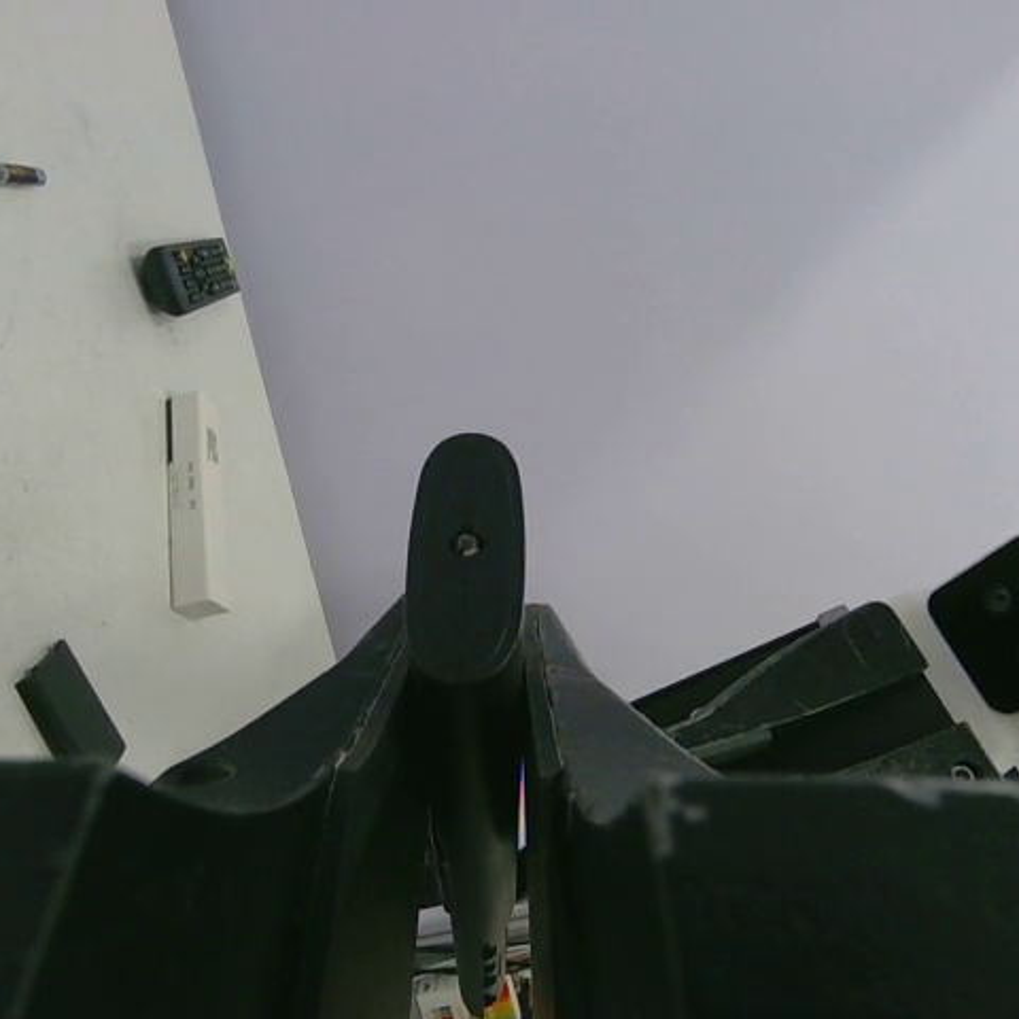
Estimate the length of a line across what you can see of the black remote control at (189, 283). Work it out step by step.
True size ≈ 4.5 cm
Endpoints: (176, 244), (198, 309)
Size in the image = √((198 - 176)² + (309 - 244)²) = 69 px
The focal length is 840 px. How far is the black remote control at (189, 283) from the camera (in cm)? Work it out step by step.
Depth = focal length × true size / size in the image = 840 × 4.5 / 69 = 54.8 cm
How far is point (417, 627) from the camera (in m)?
0.10
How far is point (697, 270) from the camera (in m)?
0.80
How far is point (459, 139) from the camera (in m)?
0.78
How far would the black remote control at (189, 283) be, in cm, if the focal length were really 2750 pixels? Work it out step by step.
Depth = focal length × true size / size in the image = 2750 × 4.5 / 69 = 179.3 cm
